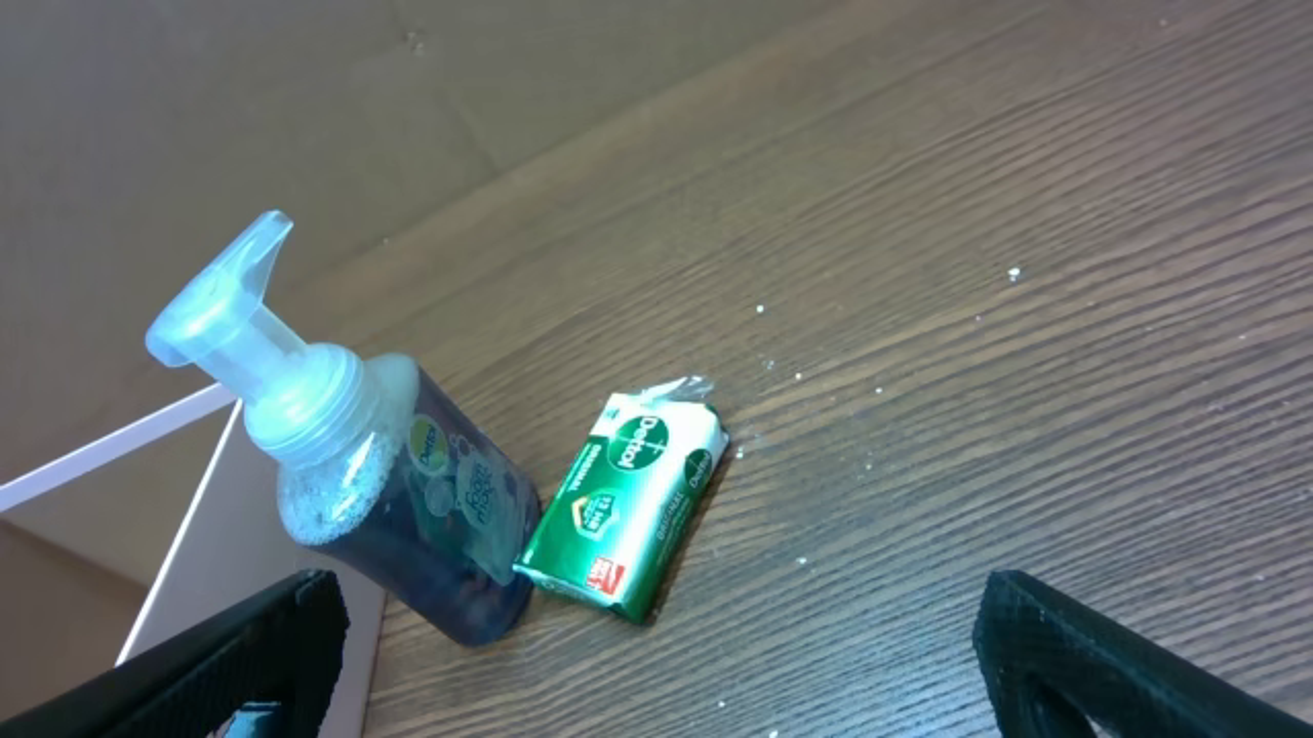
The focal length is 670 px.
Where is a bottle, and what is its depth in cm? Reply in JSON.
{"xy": [407, 499], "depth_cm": 22.4}
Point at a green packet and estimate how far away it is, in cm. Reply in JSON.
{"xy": [608, 534], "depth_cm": 24.9}
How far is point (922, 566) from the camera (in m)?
0.22
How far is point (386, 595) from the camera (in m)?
0.32
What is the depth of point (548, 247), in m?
0.47
